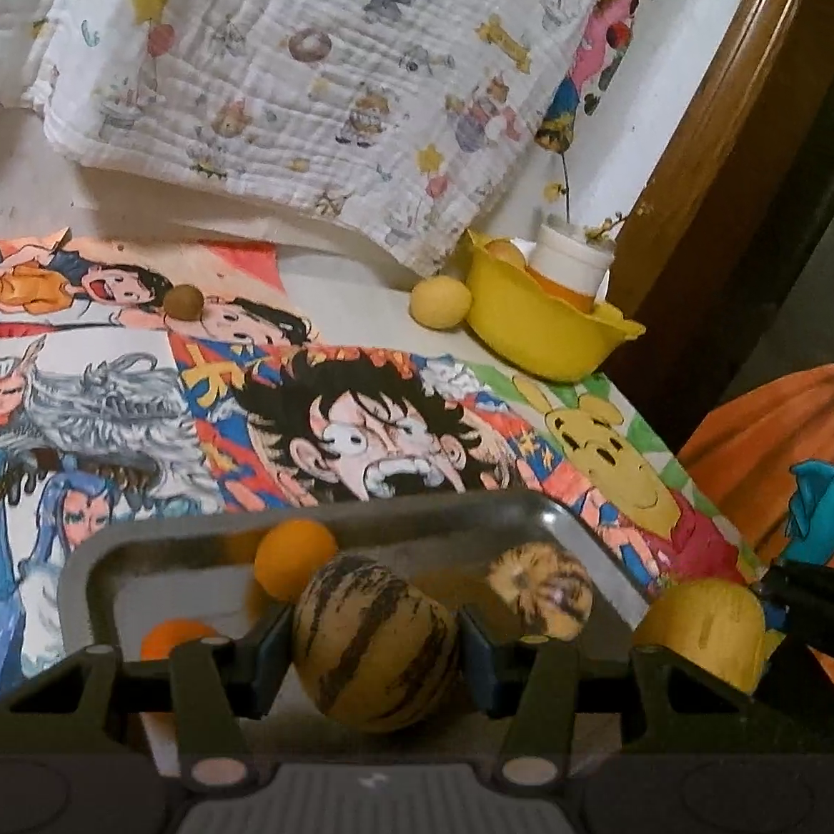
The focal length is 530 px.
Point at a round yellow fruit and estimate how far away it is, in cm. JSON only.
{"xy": [439, 301], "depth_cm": 50.6}
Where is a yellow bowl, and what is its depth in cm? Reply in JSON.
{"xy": [530, 327], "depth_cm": 49.0}
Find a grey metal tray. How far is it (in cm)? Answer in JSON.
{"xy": [137, 575], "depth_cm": 19.8}
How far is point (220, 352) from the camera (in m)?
0.34
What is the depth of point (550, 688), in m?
0.08
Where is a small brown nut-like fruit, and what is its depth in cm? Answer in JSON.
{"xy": [181, 301], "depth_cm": 34.8}
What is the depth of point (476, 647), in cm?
12.4
